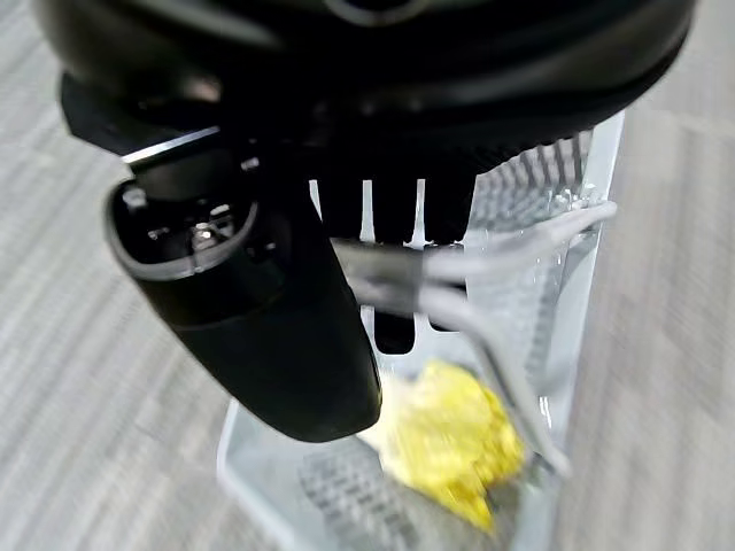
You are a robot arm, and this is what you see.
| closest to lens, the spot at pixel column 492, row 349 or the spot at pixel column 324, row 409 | spot at pixel column 324, row 409 |
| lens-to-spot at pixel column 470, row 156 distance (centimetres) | 7 |
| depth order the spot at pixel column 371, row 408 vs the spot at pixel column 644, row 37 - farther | spot at pixel column 371, row 408 |
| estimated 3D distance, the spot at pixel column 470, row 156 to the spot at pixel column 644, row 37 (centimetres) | 3 |
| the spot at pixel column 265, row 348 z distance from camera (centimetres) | 7 |
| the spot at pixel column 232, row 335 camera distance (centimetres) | 6 |
